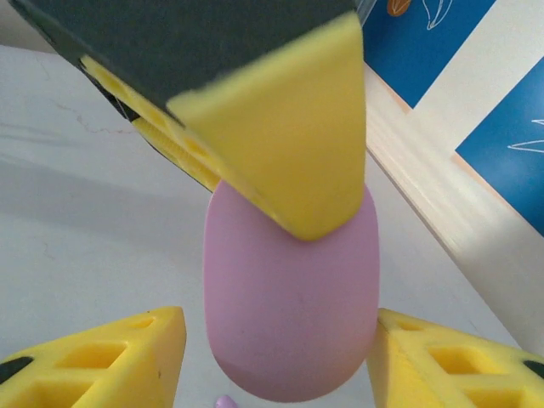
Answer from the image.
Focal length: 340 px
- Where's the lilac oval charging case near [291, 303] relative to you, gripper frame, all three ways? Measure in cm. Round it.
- Right 0 cm / up 2 cm / back 1 cm.
